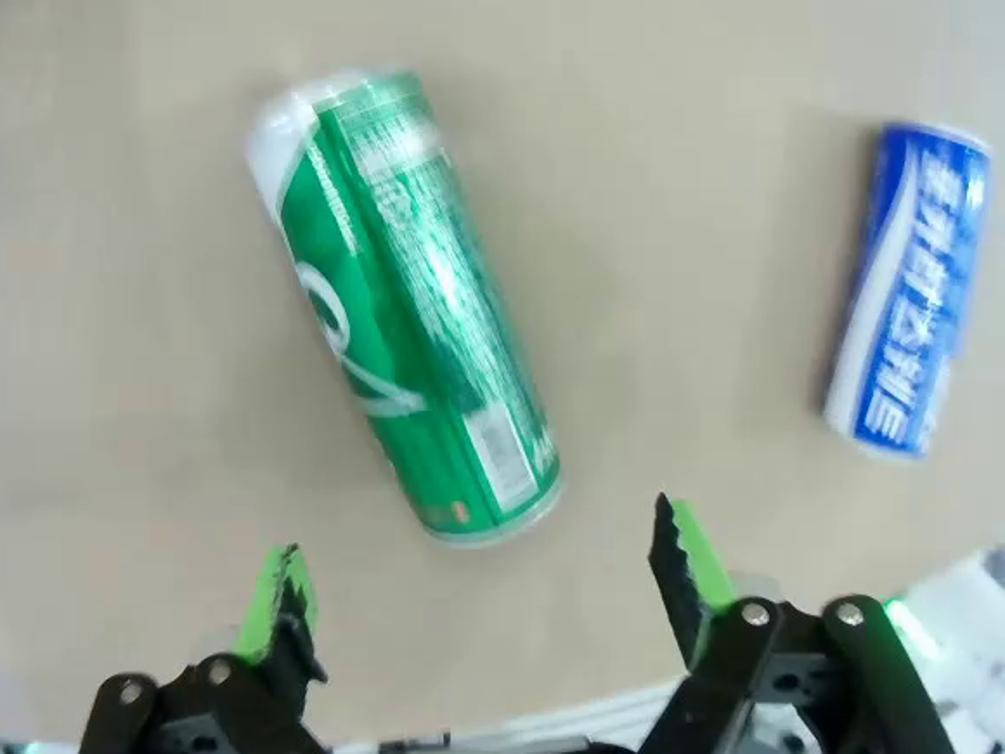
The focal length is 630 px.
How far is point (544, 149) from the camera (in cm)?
20.2
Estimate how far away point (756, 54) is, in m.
0.201
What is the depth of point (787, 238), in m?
0.227
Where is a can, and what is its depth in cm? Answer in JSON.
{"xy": [408, 305], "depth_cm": 15.8}
